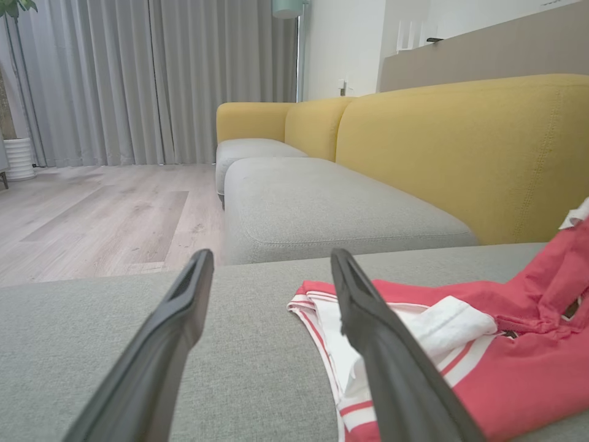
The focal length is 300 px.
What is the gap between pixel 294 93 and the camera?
11.260 feet

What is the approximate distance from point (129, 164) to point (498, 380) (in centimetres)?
371.5

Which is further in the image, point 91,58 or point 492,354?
point 91,58

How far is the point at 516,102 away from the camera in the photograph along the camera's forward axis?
68.8cm

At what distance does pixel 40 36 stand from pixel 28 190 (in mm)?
1742

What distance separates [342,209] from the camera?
711mm

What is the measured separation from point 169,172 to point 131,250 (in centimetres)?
182.2

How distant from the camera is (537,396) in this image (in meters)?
0.200

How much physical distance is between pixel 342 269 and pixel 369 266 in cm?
33.7

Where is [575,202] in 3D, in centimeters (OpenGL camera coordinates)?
(59.9, 3.9, -66.4)

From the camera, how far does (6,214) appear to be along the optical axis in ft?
5.259

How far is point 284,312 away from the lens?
30.0 centimetres

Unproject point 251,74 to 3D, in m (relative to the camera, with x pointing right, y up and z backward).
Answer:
(-0.473, 1.591, -3.270)

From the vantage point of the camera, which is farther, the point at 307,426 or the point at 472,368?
the point at 472,368

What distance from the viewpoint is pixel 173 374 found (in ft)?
0.211

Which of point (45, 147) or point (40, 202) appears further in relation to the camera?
point (45, 147)

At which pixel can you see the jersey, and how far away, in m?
[521,356], 0.236 m

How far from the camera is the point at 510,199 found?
68.5 cm
